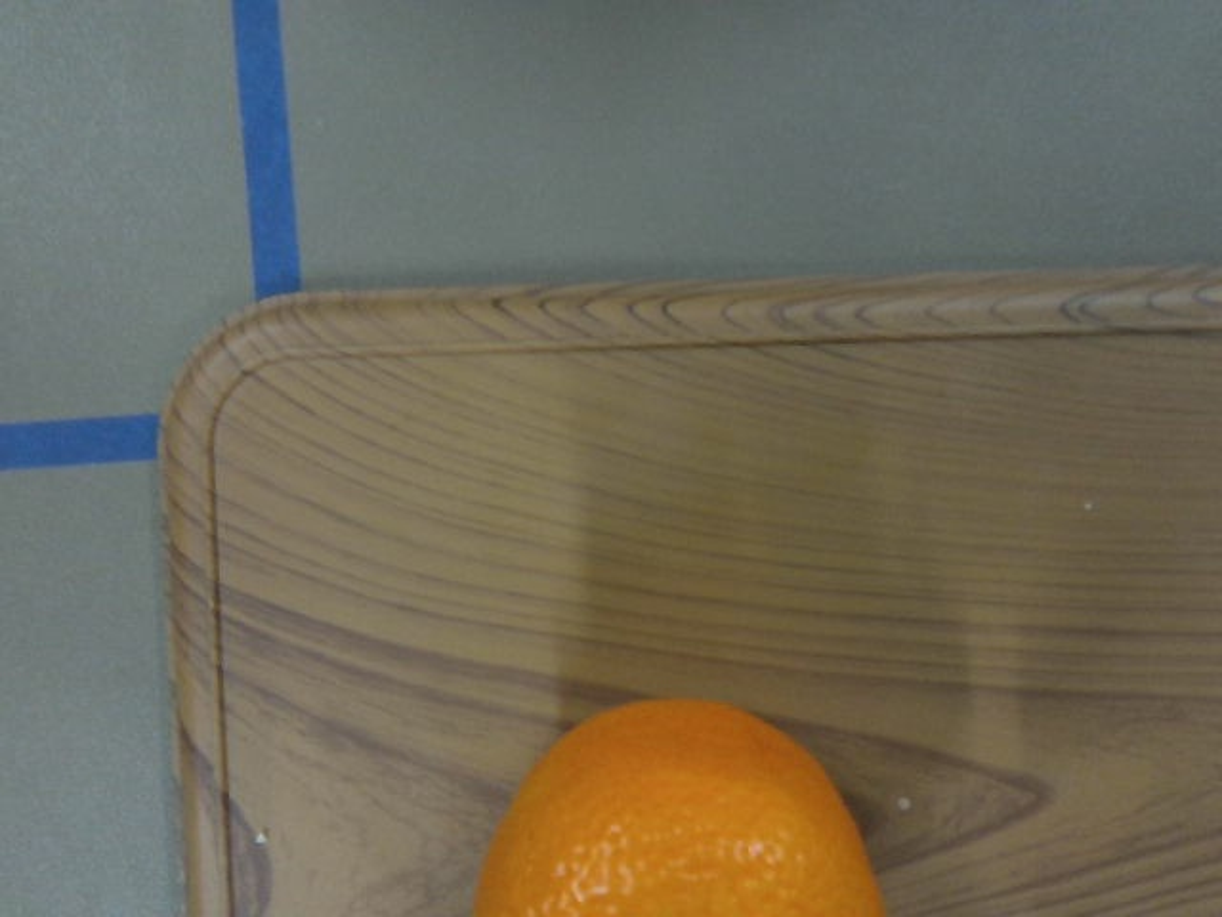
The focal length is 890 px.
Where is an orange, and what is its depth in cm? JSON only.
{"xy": [673, 807], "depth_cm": 14.1}
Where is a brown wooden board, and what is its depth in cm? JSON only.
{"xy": [902, 516], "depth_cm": 18.0}
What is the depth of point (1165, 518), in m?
0.177
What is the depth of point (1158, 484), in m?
0.177
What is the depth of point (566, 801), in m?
0.147
